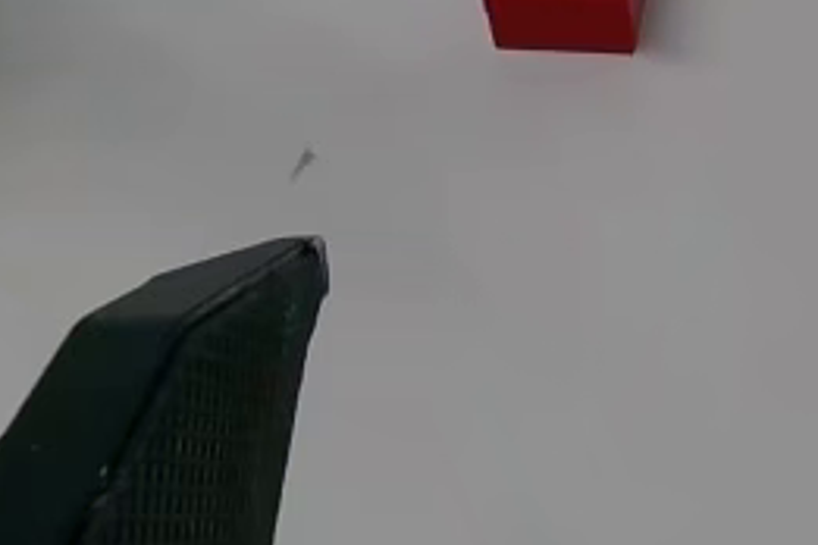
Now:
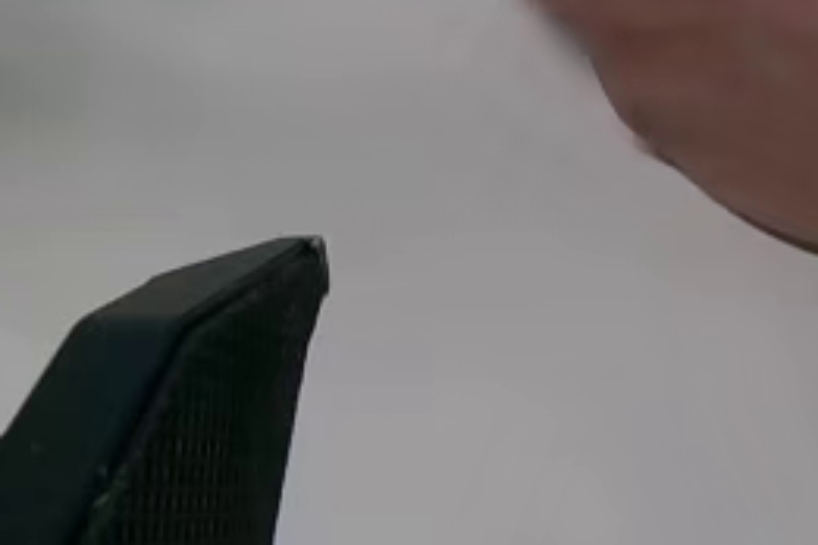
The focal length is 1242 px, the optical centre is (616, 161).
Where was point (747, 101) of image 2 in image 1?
moved
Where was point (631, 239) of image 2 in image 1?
[664, 196]
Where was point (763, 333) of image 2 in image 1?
[798, 299]
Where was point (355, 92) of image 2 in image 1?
[384, 33]
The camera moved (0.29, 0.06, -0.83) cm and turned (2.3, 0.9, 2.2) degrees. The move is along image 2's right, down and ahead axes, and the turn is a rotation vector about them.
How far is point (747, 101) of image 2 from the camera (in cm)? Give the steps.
Match in image 1: it moved, so can't triangulate
Estimated depth ~ 23.3 cm
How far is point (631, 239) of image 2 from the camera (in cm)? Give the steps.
Match in image 1: (664, 196)
Lens distortion: small
Corrected for the turn = (664, 196) rotated by (-2.3, -0.9, -2.2) degrees = (647, 244)
Disparity in x = 647 - 631 = 16 px
Pixels from centre = 647 - 616 = 31 px
Depth = (focal length * move right - pixels from centre * move ahead) / disparity = (1242 * 0.29 - 31 * (-0.83)) / 16 = (360.18 - (-25.73)) / 16 = 385.91 / 16 = 24.1 cm
